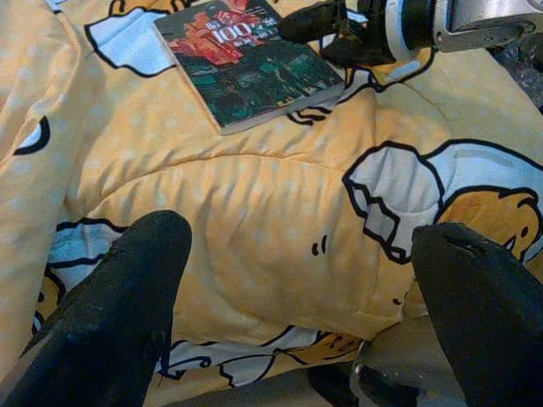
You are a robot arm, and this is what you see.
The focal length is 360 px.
the spot at (x=434, y=101) camera depth - 37.6 cm
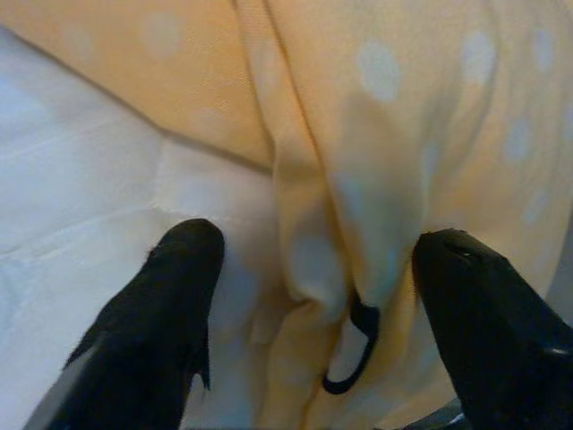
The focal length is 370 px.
the spot at (x=530, y=73) camera depth - 10.0 cm
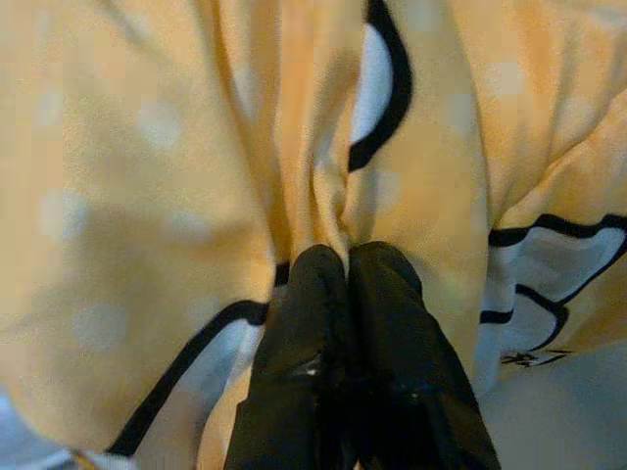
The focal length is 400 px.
the spot at (x=19, y=341) camera depth - 8.3 cm
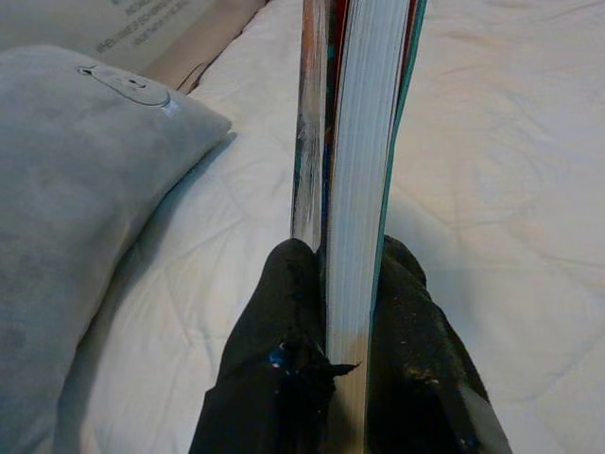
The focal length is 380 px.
the spot at (x=439, y=156) camera depth - 38.4 cm
